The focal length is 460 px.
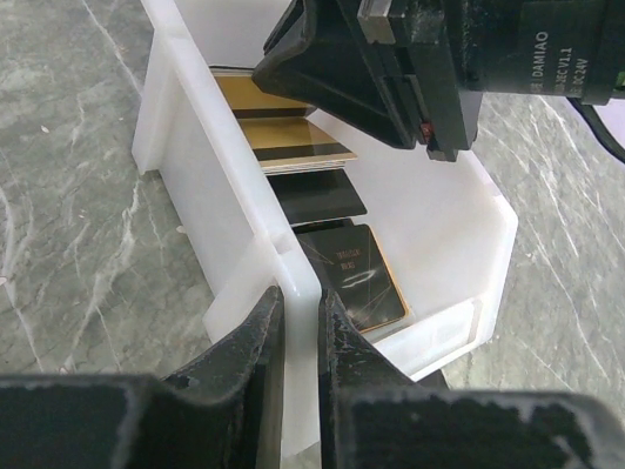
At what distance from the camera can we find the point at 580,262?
37.1 cm

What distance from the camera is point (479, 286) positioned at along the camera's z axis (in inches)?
8.27

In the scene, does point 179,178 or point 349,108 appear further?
point 179,178

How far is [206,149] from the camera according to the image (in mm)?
178

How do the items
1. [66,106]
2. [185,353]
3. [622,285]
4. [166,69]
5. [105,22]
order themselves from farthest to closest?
1. [622,285]
2. [105,22]
3. [66,106]
4. [185,353]
5. [166,69]

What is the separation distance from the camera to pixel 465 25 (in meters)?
0.114

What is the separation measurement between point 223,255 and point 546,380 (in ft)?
0.755

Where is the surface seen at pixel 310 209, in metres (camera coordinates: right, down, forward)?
(-0.001, -0.012, 0.230)

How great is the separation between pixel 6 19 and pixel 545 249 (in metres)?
0.374

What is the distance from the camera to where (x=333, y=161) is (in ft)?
0.793

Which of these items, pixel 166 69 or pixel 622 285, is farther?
pixel 622 285

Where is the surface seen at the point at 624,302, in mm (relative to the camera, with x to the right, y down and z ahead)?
(264, 57, 376)

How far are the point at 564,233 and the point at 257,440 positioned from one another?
374 mm

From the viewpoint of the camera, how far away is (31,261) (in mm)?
185

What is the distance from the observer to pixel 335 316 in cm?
11.7

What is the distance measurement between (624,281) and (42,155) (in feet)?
1.445

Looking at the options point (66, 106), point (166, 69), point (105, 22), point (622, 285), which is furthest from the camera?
point (622, 285)

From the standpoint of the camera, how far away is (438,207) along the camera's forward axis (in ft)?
0.740

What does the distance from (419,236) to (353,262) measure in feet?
0.127

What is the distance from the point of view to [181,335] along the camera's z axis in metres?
0.199

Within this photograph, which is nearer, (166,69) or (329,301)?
(329,301)

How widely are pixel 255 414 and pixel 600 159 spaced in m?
0.524

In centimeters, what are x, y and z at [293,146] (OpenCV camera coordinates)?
(-0.9, -4.4, 23.0)
